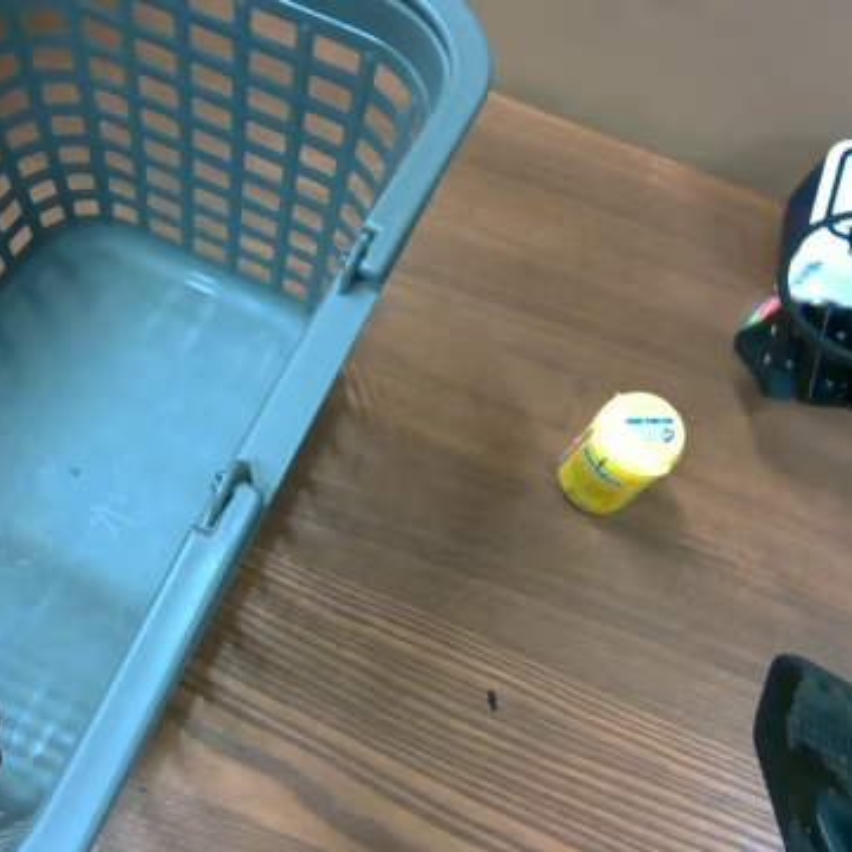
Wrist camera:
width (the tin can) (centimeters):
5
